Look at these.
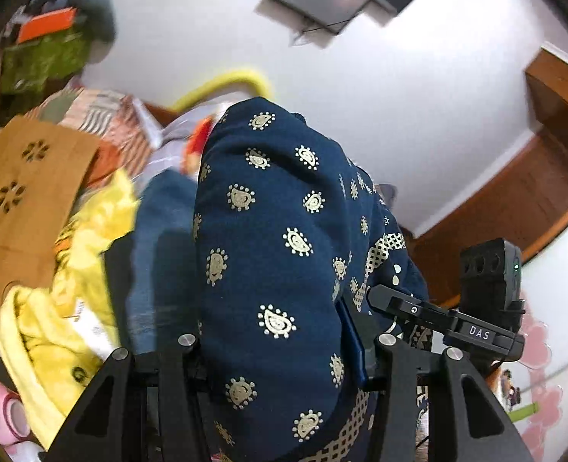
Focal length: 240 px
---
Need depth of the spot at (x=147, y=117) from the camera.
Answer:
About 0.542 m
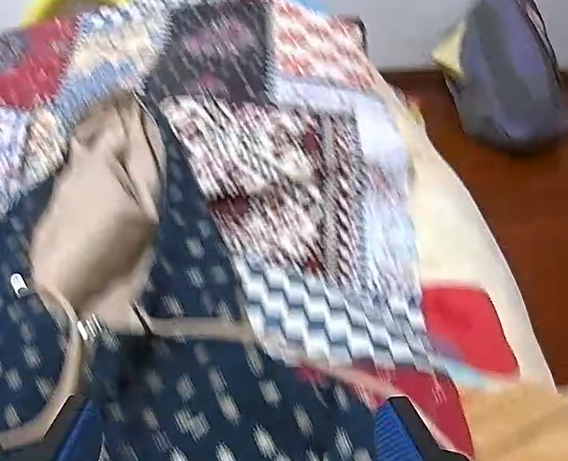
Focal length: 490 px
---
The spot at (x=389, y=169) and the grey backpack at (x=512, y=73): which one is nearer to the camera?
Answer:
The spot at (x=389, y=169)
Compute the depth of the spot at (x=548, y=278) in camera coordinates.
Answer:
About 0.949 m
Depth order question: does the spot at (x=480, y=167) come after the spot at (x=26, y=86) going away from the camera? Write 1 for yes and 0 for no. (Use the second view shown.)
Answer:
1
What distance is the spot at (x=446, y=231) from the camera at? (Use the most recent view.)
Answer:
About 0.435 m
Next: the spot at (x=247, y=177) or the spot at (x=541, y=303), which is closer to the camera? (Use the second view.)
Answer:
The spot at (x=247, y=177)
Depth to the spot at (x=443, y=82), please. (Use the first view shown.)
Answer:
About 0.978 m
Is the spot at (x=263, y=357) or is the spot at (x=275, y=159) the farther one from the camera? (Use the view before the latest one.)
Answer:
The spot at (x=275, y=159)
